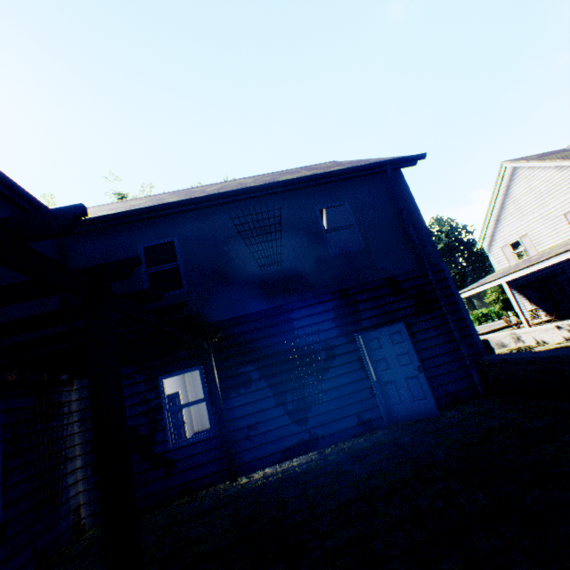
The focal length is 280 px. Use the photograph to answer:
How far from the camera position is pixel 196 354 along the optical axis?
22.8 feet

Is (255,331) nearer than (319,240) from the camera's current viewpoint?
Yes

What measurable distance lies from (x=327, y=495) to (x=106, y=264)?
14.5ft

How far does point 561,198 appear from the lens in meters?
17.8

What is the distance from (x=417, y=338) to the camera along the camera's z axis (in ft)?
24.5

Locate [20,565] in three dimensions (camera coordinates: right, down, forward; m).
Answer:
(-4.06, 4.31, 4.38)

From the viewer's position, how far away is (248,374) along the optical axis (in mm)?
6895

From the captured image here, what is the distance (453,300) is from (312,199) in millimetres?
4902

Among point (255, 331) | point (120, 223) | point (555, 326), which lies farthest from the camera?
point (555, 326)

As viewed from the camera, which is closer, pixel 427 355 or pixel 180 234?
pixel 427 355

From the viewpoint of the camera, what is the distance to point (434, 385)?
7141mm

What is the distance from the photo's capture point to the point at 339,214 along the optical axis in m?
14.1

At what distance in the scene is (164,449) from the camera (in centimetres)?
631

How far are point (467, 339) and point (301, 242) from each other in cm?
512

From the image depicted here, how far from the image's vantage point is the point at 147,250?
15.0 m

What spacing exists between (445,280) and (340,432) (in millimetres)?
4976

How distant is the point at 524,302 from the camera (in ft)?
71.9

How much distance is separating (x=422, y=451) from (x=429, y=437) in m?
0.60

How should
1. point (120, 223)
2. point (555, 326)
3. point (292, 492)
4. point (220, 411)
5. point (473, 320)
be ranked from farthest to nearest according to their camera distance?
point (473, 320) > point (555, 326) > point (120, 223) > point (220, 411) > point (292, 492)

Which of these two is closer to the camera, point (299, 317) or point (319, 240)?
point (299, 317)

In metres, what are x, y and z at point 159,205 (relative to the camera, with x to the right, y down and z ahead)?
(-3.32, -2.11, 7.56)

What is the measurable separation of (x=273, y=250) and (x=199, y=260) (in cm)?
201

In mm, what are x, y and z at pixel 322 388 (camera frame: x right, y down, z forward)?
(917, 2514, 6906)
